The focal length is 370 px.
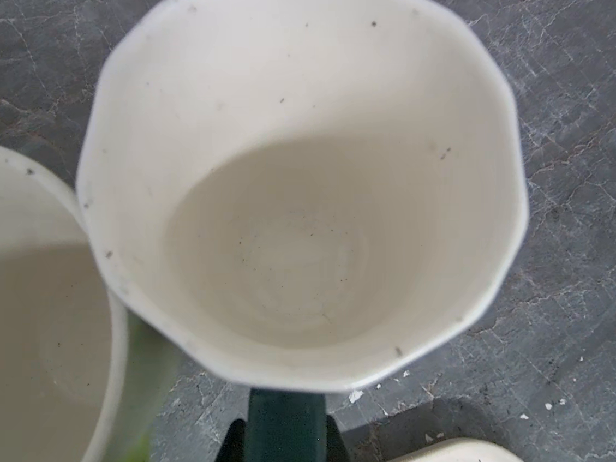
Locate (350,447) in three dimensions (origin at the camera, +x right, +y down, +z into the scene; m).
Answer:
(0.018, 0.090, 0.163)

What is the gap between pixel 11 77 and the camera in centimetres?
17.8

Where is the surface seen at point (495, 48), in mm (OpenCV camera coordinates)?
(107, -98, 220)

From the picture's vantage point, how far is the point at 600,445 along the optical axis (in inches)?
7.09

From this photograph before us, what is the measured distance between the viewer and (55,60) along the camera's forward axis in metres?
0.183

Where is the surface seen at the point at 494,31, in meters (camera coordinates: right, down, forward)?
(0.108, -0.109, 0.223)

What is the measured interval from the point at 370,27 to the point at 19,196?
8.7 cm

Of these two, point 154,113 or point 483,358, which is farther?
point 483,358

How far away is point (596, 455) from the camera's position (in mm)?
179

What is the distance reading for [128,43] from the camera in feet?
0.217

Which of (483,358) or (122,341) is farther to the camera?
(483,358)

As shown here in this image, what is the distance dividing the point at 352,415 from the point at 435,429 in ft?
0.126

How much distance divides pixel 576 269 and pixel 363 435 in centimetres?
13.5

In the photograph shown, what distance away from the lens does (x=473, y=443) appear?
16.3cm

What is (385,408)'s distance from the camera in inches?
6.65

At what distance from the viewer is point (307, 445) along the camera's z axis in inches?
2.60

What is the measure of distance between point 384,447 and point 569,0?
26.3 centimetres

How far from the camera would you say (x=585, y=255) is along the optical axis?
200mm

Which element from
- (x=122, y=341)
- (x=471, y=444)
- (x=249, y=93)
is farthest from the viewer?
(x=471, y=444)

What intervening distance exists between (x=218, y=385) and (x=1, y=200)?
110mm

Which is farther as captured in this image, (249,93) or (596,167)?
(596,167)

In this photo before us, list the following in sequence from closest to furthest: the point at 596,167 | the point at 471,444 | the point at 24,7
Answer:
the point at 471,444 → the point at 24,7 → the point at 596,167

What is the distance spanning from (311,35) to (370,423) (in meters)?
0.151
